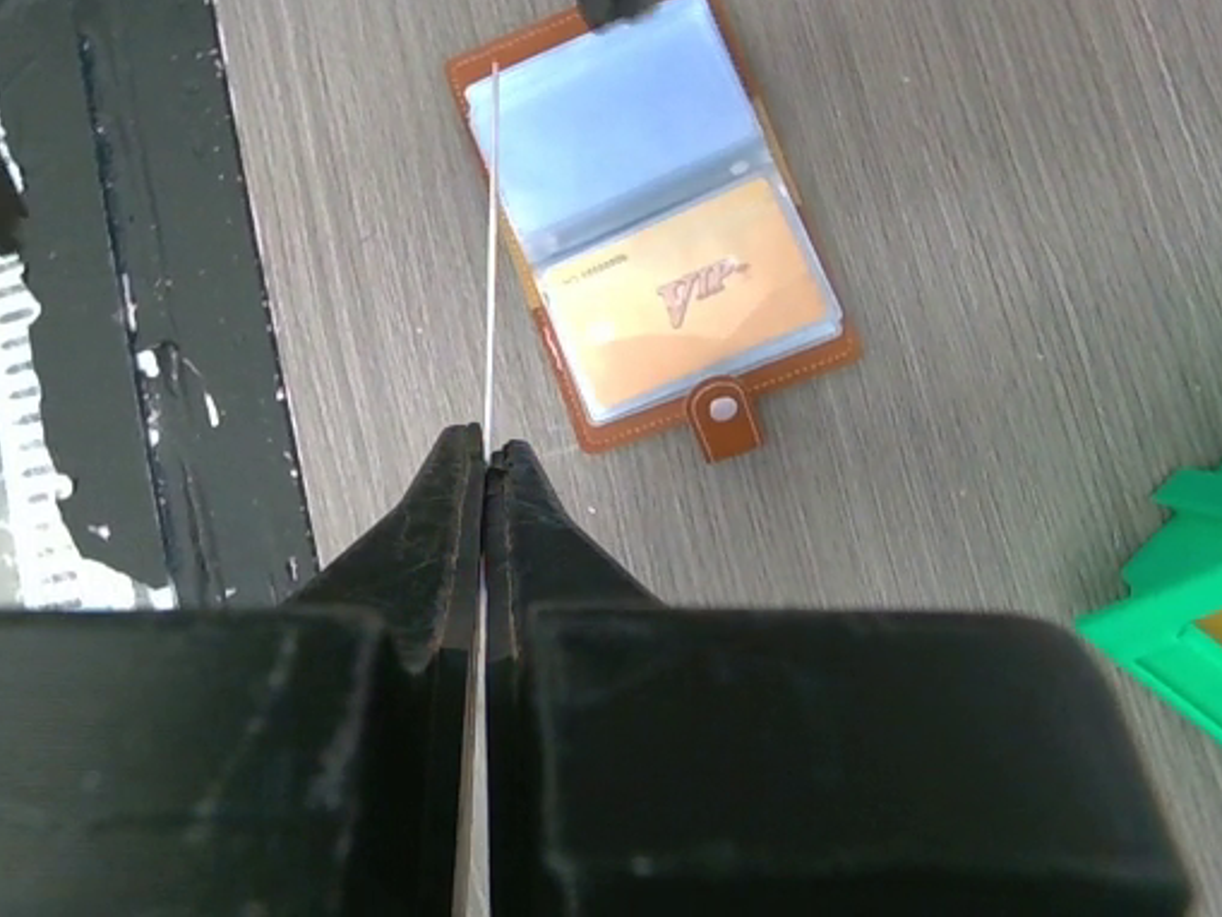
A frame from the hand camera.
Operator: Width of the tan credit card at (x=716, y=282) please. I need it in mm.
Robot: About 54 mm.
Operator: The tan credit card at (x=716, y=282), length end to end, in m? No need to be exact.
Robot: Around 0.09 m, longest side.
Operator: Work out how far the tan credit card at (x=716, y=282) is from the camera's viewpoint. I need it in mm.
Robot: Estimated at 330 mm.
